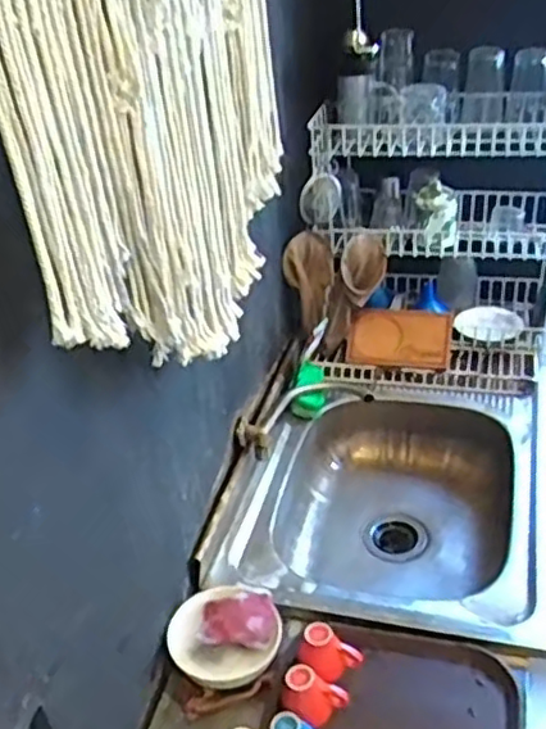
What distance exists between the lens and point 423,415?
4.642ft

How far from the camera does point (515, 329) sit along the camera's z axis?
4.874 feet

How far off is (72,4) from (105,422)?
0.371 metres

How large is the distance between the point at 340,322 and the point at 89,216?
0.899 meters

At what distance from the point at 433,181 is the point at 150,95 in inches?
32.42

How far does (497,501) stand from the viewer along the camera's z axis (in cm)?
140.7

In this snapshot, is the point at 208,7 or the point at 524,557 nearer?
the point at 208,7

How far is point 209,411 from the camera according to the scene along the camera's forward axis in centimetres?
109.5

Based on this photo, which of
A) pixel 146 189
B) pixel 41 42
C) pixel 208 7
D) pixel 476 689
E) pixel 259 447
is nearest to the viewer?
pixel 41 42

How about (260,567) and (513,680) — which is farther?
(260,567)

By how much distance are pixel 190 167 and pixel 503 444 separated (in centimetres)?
82.6

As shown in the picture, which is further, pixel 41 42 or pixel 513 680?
pixel 513 680

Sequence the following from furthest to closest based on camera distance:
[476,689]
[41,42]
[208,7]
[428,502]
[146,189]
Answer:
1. [428,502]
2. [476,689]
3. [208,7]
4. [146,189]
5. [41,42]

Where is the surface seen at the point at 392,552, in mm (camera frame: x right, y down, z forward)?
(204, 319, 1292)

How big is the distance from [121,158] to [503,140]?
2.971ft

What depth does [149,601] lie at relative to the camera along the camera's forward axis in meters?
0.914

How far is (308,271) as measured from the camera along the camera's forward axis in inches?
55.99

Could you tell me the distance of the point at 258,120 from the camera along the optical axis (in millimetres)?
964

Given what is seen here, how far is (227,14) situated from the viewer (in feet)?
2.901

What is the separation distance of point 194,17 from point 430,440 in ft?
2.901

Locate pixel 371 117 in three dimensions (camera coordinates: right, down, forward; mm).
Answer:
(179, -450, 1430)

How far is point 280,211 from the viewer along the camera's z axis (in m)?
1.343

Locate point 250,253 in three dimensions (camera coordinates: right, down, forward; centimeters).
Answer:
(-2.9, -14.0, 98.2)
